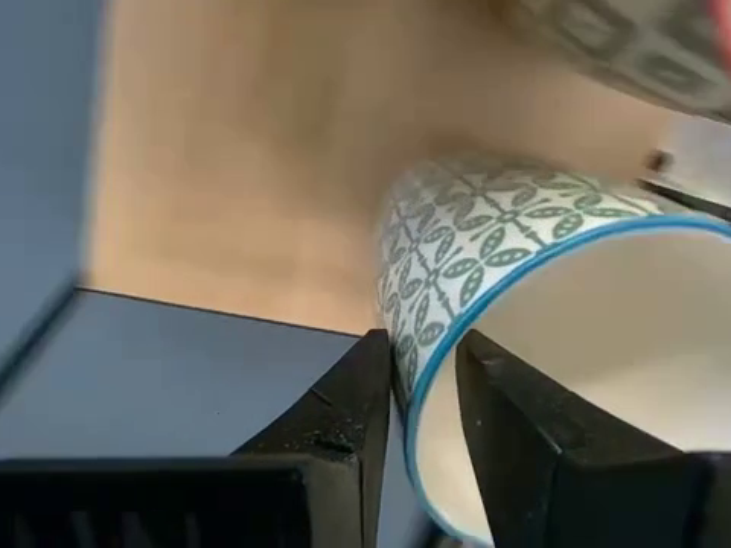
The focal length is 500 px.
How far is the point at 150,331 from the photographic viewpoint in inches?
9.75

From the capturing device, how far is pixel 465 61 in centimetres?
17.1

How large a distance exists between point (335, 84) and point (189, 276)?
91 millimetres

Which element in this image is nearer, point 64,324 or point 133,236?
point 133,236

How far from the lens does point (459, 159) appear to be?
0.175 m

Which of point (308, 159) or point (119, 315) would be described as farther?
point (119, 315)

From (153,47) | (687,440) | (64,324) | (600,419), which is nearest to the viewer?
(600,419)

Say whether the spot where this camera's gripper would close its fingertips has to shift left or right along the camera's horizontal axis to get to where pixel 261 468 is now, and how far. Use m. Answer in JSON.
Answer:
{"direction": "left", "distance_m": 0.023}

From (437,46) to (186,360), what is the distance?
0.191 m

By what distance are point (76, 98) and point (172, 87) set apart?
6.3cm

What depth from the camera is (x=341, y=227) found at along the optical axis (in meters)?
0.193

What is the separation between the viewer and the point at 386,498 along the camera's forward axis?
319 millimetres

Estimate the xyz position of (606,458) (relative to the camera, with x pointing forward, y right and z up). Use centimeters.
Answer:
(5.4, 2.7, -2.1)

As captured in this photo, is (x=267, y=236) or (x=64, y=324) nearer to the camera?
(x=267, y=236)

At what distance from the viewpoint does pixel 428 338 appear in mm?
90

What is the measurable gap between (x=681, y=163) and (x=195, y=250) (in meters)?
0.202

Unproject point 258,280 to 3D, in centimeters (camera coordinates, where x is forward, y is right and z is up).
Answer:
(19.9, -4.3, -0.3)

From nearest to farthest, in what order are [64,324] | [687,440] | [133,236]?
[687,440] → [133,236] → [64,324]

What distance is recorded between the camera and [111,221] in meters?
0.181

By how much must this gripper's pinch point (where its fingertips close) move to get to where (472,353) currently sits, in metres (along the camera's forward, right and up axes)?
(-0.019, 0.004, 0.004)

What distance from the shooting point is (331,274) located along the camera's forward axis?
0.663ft

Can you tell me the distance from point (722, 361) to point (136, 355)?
245 millimetres

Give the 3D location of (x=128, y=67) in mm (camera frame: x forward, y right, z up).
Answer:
(160, -75, 66)

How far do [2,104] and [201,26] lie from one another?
99 mm

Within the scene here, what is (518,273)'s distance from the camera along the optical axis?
3.36 inches

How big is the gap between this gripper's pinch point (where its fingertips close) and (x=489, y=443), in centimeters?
3.0

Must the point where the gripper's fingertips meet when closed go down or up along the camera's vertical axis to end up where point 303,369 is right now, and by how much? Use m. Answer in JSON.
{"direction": "down", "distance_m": 0.033}
